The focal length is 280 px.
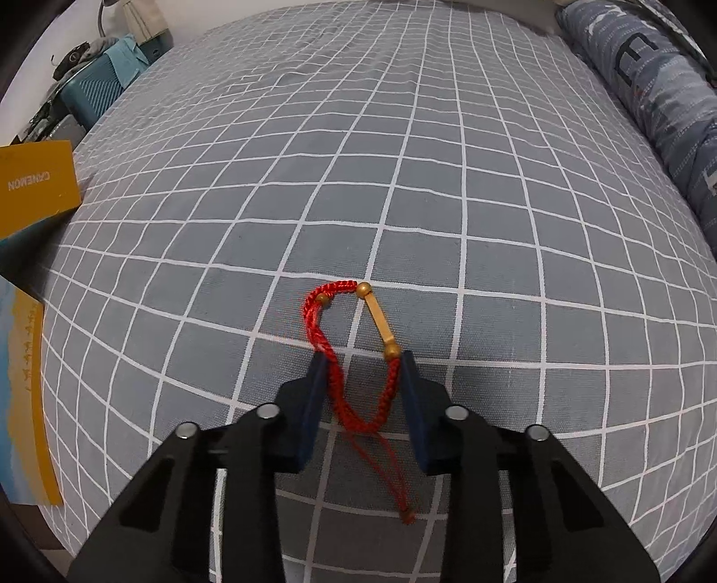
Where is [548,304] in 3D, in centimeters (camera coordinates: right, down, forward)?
(10.2, 0.7, 13.1)

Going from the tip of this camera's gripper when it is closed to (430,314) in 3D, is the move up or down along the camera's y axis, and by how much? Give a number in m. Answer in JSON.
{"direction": "up", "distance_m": 0.026}

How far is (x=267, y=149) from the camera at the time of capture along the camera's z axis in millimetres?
210

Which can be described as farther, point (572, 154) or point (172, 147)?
point (172, 147)

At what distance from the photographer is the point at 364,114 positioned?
0.23m

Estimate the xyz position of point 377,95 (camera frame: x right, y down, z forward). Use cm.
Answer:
(1.4, -22.3, 25.5)

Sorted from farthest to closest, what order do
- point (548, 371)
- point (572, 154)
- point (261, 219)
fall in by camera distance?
1. point (572, 154)
2. point (261, 219)
3. point (548, 371)

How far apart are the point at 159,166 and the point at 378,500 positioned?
0.36 m

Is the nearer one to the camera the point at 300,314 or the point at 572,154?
the point at 300,314

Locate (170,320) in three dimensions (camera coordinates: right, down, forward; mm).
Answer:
(-119, 17, 136)

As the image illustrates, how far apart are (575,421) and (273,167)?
0.26m

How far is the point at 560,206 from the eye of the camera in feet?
0.55

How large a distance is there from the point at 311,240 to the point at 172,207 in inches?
5.62

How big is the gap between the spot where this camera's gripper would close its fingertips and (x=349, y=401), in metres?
0.02

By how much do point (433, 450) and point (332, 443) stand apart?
0.191ft

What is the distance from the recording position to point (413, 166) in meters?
0.19

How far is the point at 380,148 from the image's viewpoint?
0.20 meters

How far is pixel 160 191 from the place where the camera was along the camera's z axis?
0.20 m

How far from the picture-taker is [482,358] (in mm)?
120

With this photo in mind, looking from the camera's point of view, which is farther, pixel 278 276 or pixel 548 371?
pixel 278 276

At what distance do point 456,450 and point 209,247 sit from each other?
0.18m

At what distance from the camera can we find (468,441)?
0.06m

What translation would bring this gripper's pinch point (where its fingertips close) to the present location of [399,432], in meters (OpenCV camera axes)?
(0.013, 0.024, -0.022)

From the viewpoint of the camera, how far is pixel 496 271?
0.14m

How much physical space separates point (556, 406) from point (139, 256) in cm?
29.5

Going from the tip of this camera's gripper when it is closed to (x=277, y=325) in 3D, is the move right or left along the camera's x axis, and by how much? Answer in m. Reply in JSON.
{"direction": "left", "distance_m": 0.045}

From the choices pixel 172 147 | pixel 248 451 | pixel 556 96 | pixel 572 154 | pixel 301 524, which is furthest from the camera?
pixel 556 96
